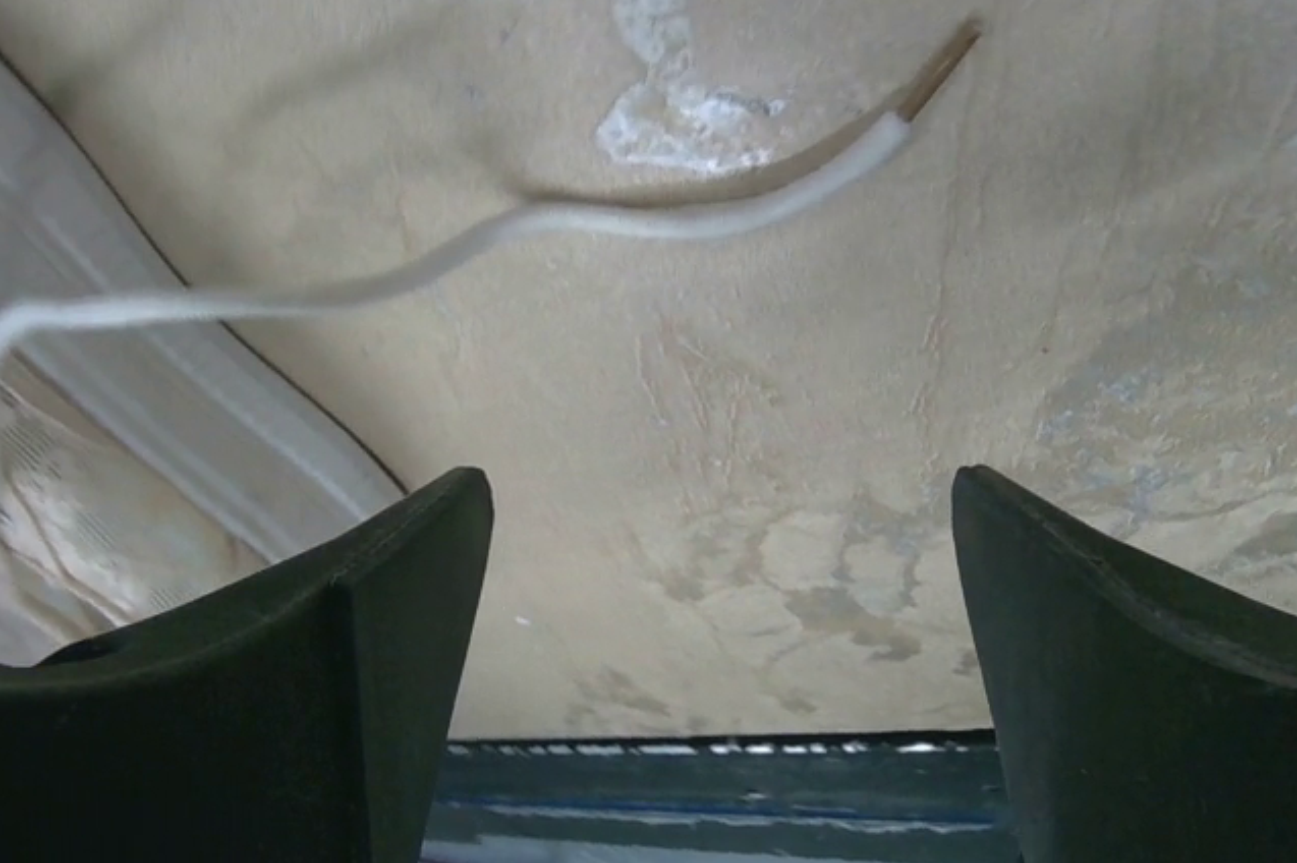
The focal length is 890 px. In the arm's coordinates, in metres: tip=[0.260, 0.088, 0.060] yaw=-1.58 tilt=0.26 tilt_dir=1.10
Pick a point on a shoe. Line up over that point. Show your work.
Shoe: at (188, 475)
Where the gripper would land: (781, 290)
Error right in the picture ≈ -0.141 m
Error up in the picture ≈ -0.053 m
Picture right, in the arm's axes = (cos(yaw), sin(yaw)) = (cos(-1.58), sin(-1.58)) = (-0.009, -1.000)
Picture up, in the arm's axes = (-sin(yaw), cos(yaw)) = (1.000, -0.009)
Move = error right × picture right + error up × picture up = -0.141 × (-0.009, -1.000) + (-0.053) × (1.000, -0.009) = (-0.052, 0.141) m
Target = tip + move = (0.260, 0.088) + (-0.052, 0.141) = (0.208, 0.229) m
Distance to move = √((-0.052)² + 0.141²) = 0.150 m
Lined up before the move (within 0.02 m)? 0.150 ≥ 0.02, so no
